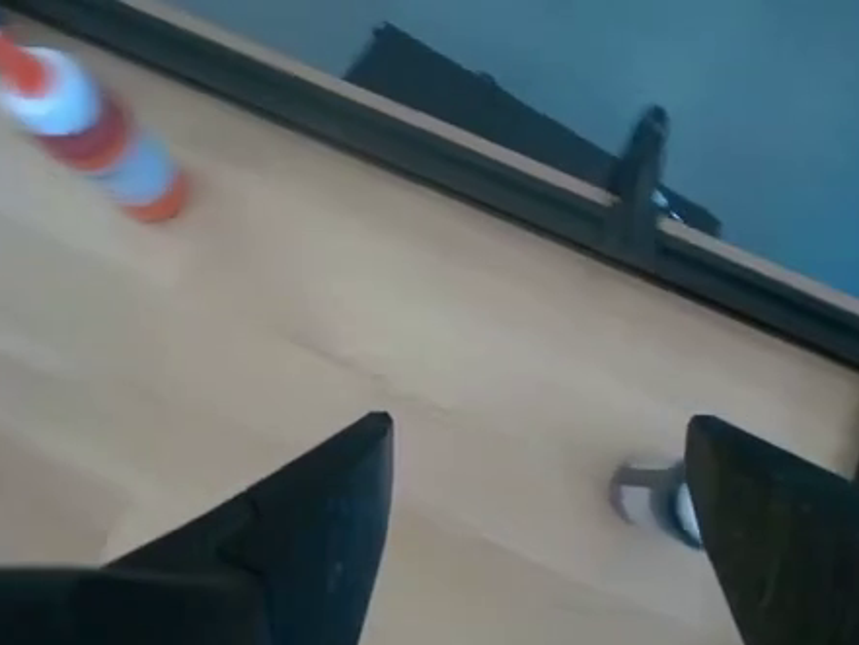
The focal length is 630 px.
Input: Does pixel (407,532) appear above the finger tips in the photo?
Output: No.
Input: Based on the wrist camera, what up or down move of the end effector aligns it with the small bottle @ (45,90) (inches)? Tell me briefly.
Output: I'd say 2.5 inches up.
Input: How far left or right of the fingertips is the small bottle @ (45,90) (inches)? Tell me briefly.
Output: It comes to 6.7 inches left.
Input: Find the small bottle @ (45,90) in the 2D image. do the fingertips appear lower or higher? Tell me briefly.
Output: The fingertips are lower in the 2D image.
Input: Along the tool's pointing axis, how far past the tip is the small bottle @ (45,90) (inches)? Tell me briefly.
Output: 5.9 inches or so.
